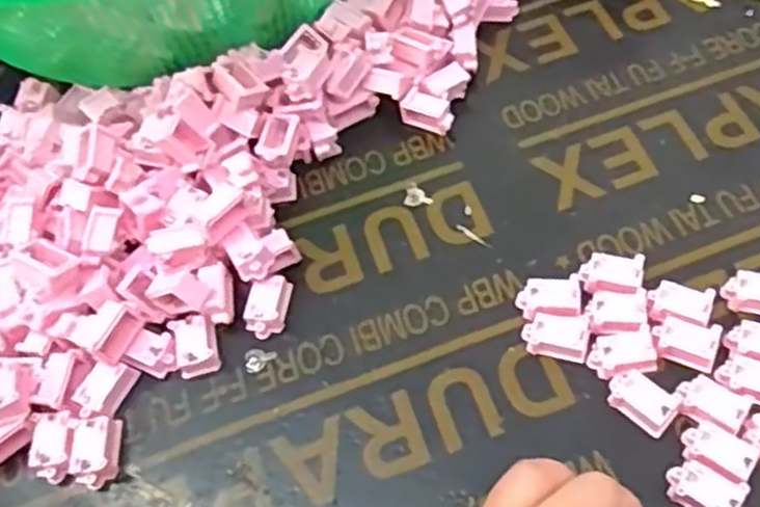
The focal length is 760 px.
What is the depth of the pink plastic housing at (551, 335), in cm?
35.5
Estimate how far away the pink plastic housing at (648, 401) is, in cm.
33.6
